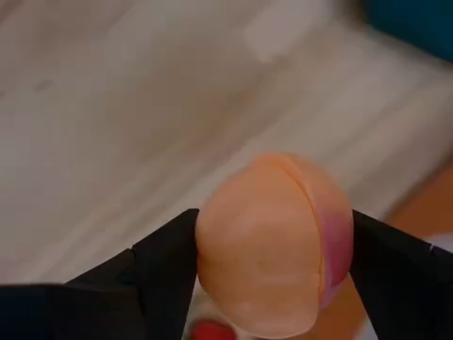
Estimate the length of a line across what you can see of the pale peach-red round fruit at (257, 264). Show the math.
Actual size ≈ 5.5 cm
Opposite edges: (220, 315), (326, 173)
Size in pixels = √((326 − 220)² + (315 − 173)²) = 177 px
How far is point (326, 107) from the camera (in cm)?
17.6
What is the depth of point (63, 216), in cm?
16.8
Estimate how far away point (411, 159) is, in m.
0.20
